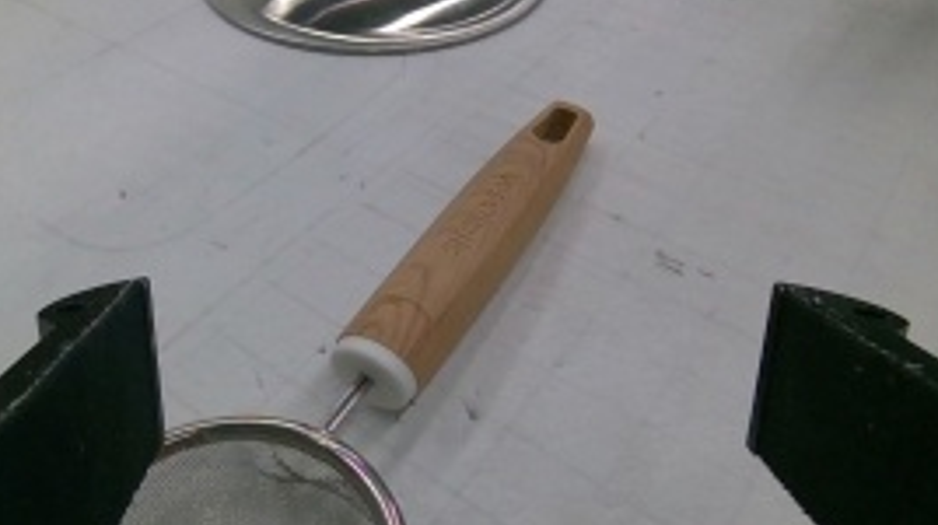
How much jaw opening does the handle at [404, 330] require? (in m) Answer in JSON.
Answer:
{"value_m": 0.021}
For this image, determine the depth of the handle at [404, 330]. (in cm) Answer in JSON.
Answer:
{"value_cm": 16.3}
